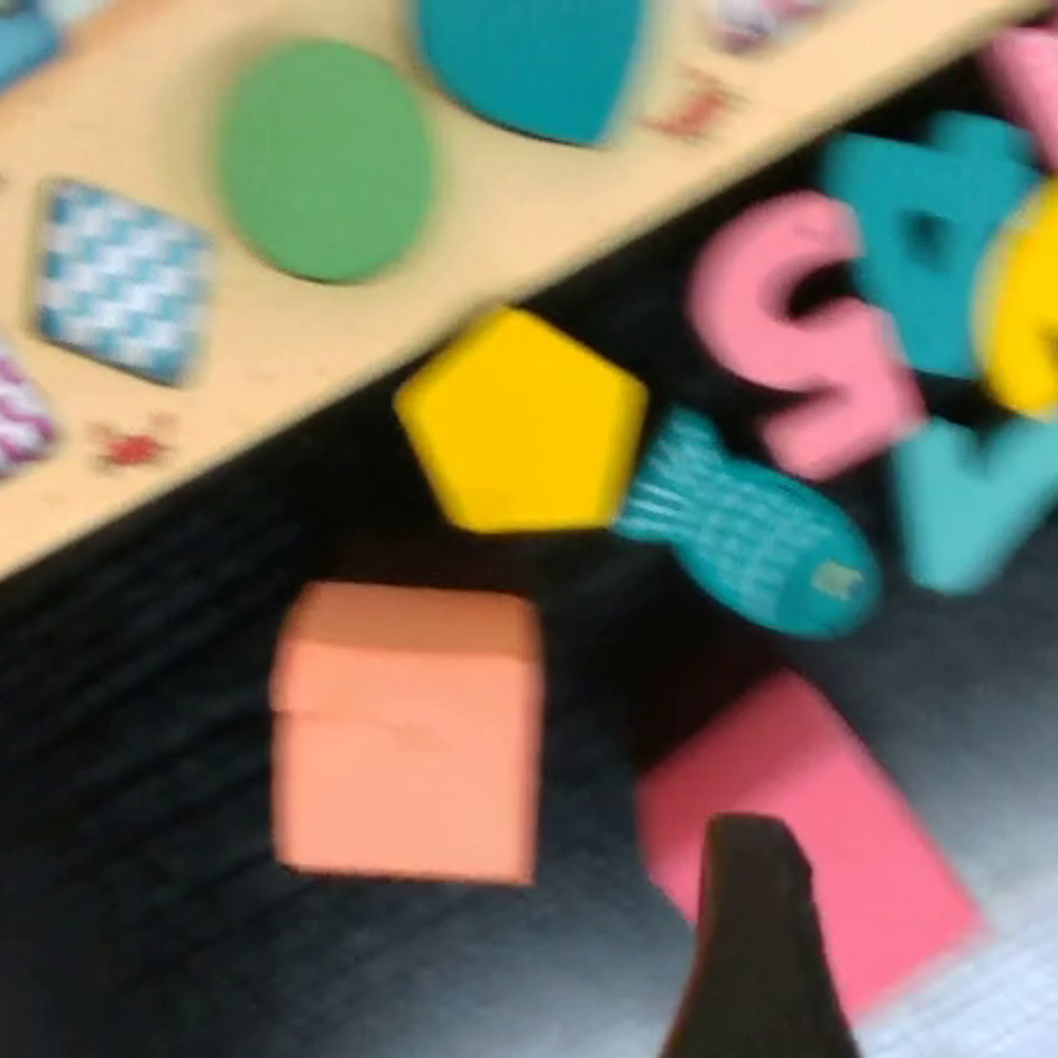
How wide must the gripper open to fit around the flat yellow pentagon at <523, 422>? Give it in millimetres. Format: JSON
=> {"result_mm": 39}
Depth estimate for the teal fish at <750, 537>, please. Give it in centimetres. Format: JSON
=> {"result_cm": 23.1}
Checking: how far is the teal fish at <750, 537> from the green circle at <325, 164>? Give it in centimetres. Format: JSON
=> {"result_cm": 9.0}
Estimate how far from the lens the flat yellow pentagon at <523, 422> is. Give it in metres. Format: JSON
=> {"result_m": 0.220}
